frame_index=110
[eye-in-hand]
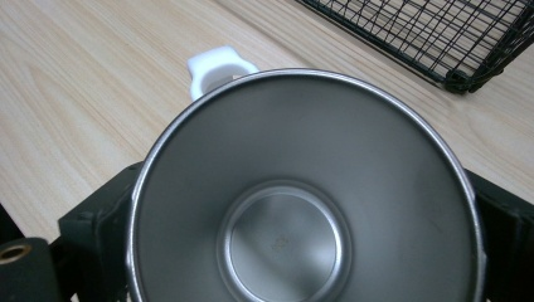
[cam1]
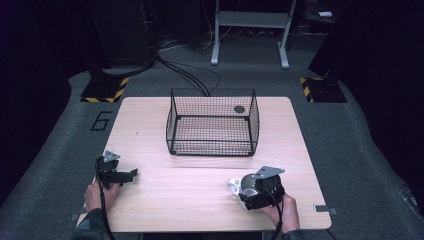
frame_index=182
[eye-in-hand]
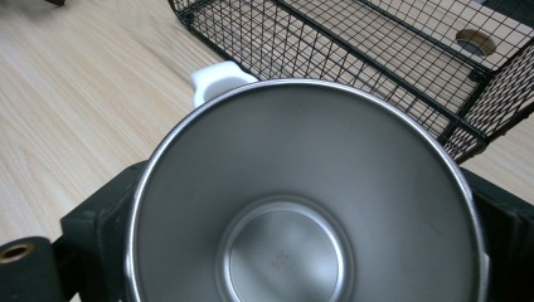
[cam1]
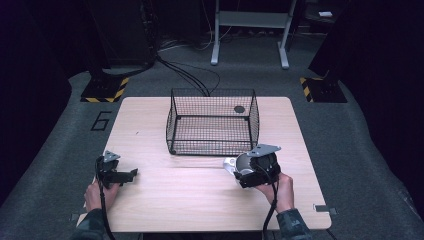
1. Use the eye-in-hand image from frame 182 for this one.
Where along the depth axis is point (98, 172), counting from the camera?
23.4 centimetres
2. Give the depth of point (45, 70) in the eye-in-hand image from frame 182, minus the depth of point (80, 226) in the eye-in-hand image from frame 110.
23.0 centimetres
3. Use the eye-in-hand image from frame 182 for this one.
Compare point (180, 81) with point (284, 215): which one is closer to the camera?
Point (284, 215)
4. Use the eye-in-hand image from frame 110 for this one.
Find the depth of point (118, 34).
23.0 centimetres
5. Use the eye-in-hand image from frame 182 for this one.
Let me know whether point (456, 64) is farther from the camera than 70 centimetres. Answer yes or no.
No
